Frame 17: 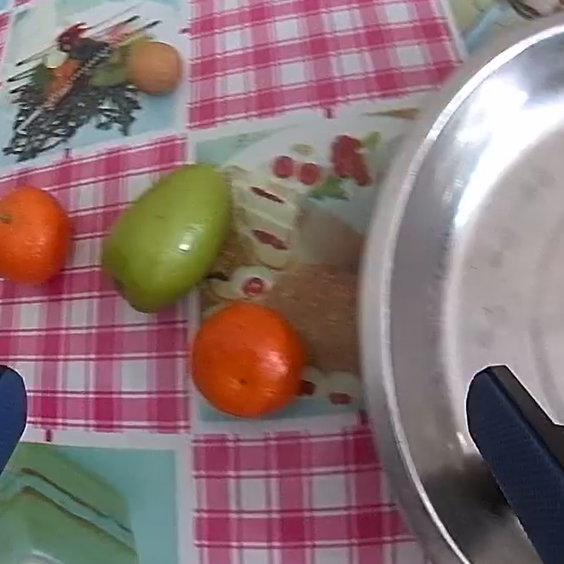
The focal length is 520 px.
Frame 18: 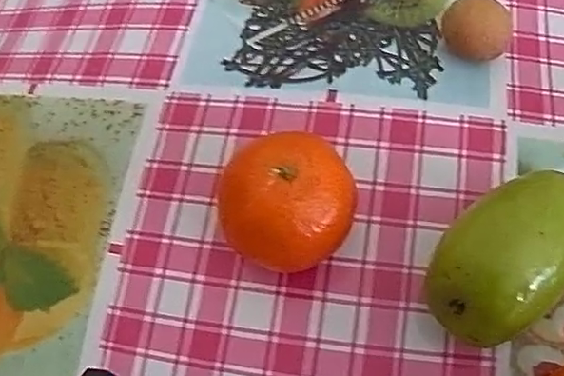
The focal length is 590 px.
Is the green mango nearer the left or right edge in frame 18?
Right
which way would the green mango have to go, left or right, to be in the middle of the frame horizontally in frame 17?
Right
